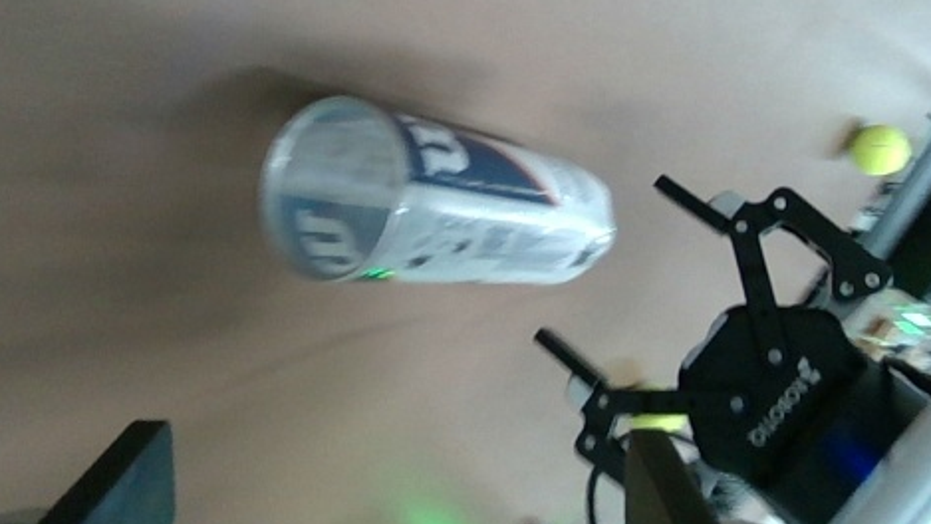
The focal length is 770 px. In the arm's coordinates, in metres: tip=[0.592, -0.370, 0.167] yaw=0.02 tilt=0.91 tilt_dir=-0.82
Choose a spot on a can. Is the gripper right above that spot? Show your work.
Can: pixel (437, 199)
Where the gripper would land: (89, 117)
Error right in the picture ≈ 0.091 m
Error up in the picture ≈ -0.044 m
Picture right, in the arm's axes = (cos(yaw), sin(yaw)) = (cos(0.02), sin(0.02)) = (1.000, 0.020)
Picture up, in the arm's axes = (-sin(yaw), cos(yaw)) = (-0.020, 1.000)
Move = error right · picture right + error up · picture up = 0.091 · (1.000, 0.020) + (-0.044) · (-0.020, 1.000) = (0.092, -0.042) m
Target = tip + move = (0.592, -0.370) + (0.092, -0.042) = (0.684, -0.412) m
Length of the move = √(0.092² + (-0.042)²) = 0.101 m
Lined up (within 0.02 m)? 0.101 ≥ 0.02, so no
